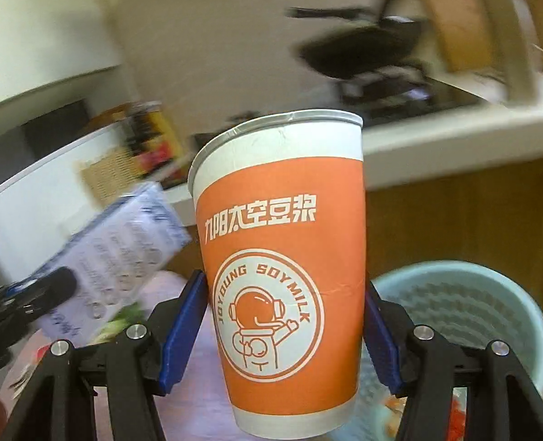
Judge whether point x=255, y=340 lies more than 5 centimeters away from the camera. Reply YES or NO.
YES.
Which one is more distant from the lens: the point seen at x=119, y=245 or point x=416, y=21?
point x=416, y=21
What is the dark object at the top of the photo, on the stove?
A black wok or pan
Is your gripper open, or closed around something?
Closed around an orange can
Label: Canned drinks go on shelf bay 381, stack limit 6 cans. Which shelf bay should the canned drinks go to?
Bay 381
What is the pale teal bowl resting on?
The pale teal bowl is resting on the table.
Estimate depth: point x=445, y=323. [cm]
34.3
Along the viewing direction, how far away is point x=110, y=170? [cm]
80.4
